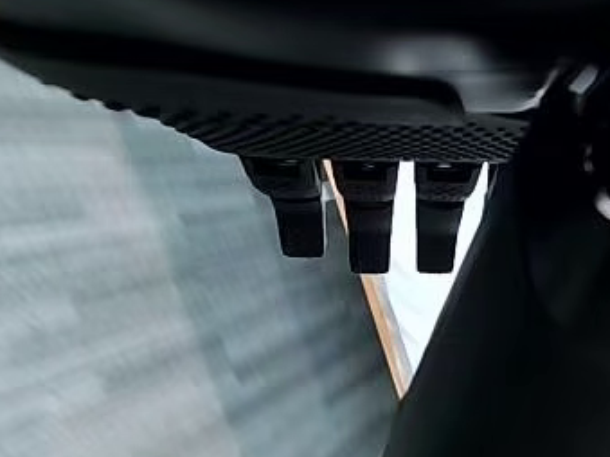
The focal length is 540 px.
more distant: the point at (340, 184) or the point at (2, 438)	point at (2, 438)
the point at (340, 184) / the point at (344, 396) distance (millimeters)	1013
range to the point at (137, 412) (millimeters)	785
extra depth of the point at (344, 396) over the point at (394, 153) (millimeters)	1008
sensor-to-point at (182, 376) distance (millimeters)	848
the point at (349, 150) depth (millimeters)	89
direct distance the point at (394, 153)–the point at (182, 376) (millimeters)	816
